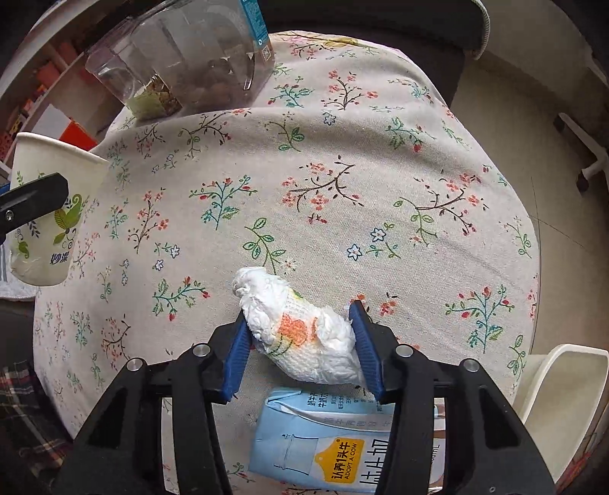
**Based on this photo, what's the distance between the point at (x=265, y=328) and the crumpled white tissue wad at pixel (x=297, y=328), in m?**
Roughly 0.014 m.

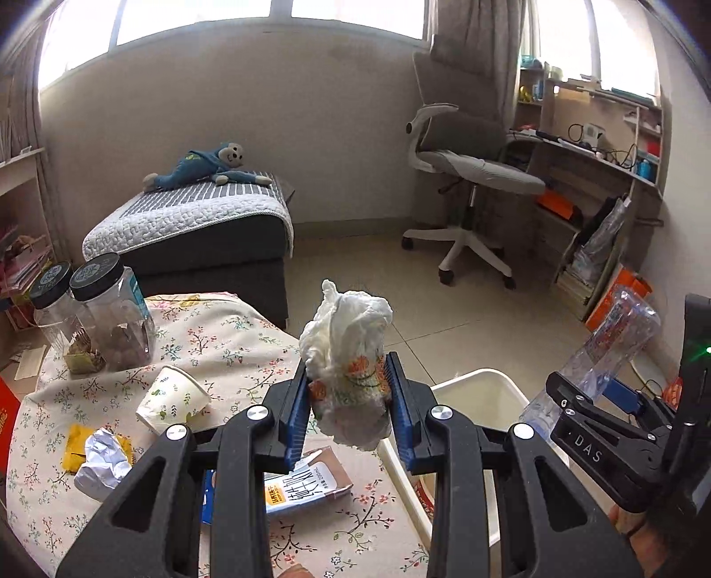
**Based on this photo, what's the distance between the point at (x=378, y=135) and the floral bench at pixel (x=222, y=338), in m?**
Roughly 1.153 m.

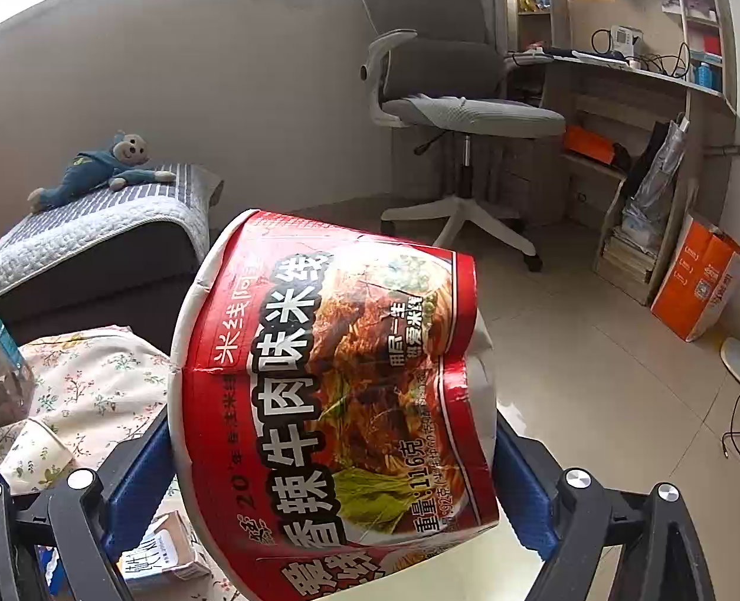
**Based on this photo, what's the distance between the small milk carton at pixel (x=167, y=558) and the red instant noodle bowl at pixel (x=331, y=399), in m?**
Roughly 0.229 m.

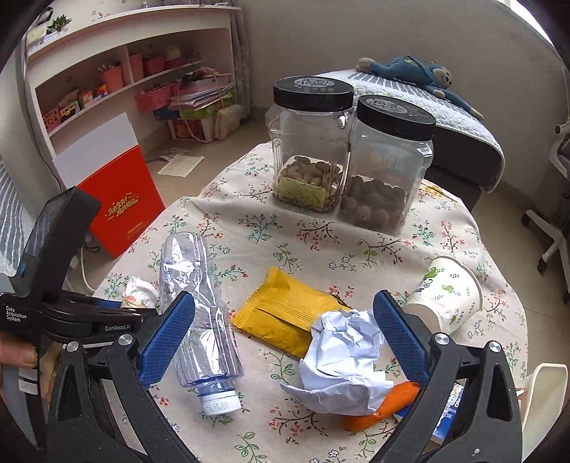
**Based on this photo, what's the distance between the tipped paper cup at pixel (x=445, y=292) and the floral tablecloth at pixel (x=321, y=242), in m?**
Roughly 0.154 m.

